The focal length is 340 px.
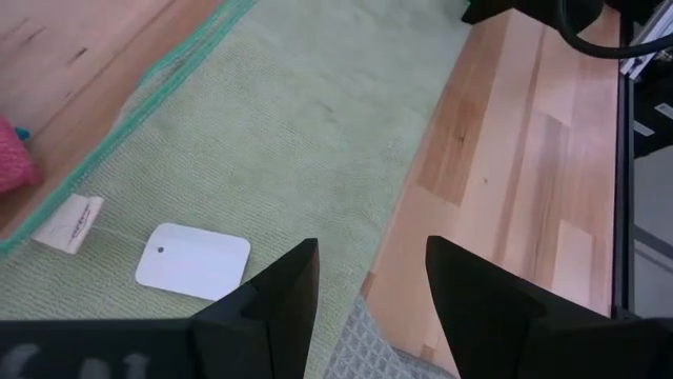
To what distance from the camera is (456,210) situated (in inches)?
9.83

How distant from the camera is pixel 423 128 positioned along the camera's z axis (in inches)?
10.55

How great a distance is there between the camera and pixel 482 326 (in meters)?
0.072

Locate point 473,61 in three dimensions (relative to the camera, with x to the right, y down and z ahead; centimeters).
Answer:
(12.4, -12.2, 31.4)

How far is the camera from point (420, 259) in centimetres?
22.7

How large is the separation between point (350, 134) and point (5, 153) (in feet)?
0.621

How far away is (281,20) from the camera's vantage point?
0.874 feet

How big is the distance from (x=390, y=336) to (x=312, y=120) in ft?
0.495

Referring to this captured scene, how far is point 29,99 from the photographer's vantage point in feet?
0.634

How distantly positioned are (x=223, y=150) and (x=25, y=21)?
144mm

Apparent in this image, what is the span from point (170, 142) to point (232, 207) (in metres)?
0.056

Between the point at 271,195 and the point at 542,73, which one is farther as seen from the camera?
the point at 542,73

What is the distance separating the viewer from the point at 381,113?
0.859 feet

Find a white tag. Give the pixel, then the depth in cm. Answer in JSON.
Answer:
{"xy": [195, 259], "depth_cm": 18.4}

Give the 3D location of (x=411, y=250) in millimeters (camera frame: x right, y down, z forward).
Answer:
(48, 38, 228)

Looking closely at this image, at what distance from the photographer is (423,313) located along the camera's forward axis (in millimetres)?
214

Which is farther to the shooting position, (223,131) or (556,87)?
(556,87)
